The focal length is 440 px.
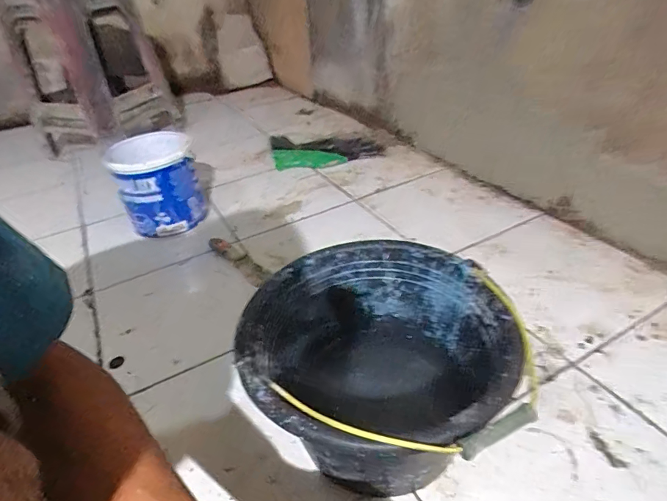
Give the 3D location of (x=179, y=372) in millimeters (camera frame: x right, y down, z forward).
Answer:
(-247, 194, 703)

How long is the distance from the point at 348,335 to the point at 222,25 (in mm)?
2298

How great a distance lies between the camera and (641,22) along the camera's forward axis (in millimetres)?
728

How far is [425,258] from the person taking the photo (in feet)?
1.886

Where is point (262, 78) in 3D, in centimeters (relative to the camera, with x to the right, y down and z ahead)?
(-37.7, -90.6, 231.8)

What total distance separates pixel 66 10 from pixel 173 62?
1.061 metres

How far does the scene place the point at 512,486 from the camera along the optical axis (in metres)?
0.495

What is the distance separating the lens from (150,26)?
214.9cm

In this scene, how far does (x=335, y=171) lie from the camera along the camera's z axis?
4.049 ft

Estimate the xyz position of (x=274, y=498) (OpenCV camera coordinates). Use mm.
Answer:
(-69, 287, 510)

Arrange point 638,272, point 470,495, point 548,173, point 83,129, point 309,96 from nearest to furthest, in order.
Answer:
point 470,495, point 638,272, point 548,173, point 83,129, point 309,96

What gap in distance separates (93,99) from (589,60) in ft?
4.419

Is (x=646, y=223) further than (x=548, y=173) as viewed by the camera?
No

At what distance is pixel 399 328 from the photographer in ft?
2.044

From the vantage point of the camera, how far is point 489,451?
526 millimetres

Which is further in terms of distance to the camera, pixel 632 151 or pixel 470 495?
pixel 632 151

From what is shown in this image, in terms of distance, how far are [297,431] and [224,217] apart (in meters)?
0.765

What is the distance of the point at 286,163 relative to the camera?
4.258 ft

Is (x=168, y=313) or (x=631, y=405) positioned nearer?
(x=631, y=405)

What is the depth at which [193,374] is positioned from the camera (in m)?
0.698

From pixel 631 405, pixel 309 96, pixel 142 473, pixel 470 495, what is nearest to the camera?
pixel 142 473

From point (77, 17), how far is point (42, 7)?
4.29 inches

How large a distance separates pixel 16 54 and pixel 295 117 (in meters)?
0.901
